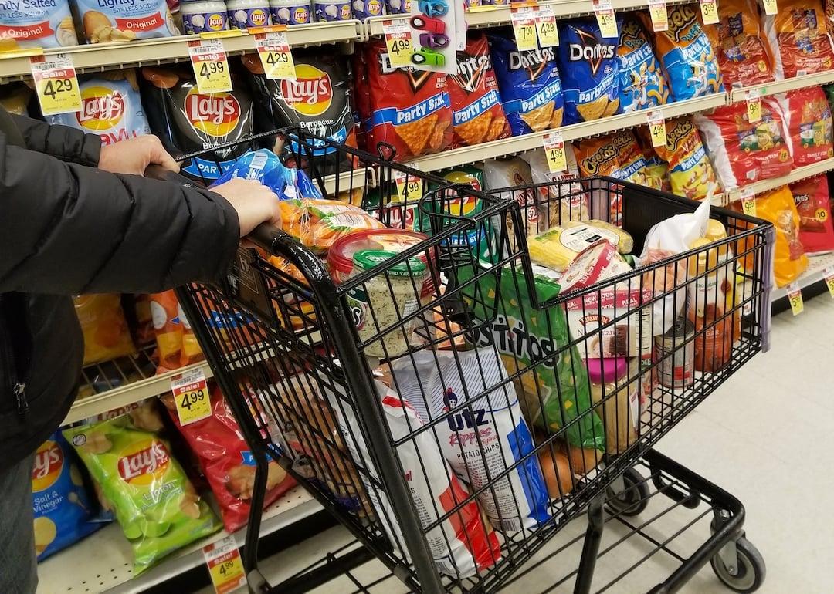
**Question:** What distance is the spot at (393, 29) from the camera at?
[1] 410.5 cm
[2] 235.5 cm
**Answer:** 2

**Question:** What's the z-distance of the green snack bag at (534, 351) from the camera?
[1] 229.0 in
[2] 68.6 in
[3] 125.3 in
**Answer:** 2

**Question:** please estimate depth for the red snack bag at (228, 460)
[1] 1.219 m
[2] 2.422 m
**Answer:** 2

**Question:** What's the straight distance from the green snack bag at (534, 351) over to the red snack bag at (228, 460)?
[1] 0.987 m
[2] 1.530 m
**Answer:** 1

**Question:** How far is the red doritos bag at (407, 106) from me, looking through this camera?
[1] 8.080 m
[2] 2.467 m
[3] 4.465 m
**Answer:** 2

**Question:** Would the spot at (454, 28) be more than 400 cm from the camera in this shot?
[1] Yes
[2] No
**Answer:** 2

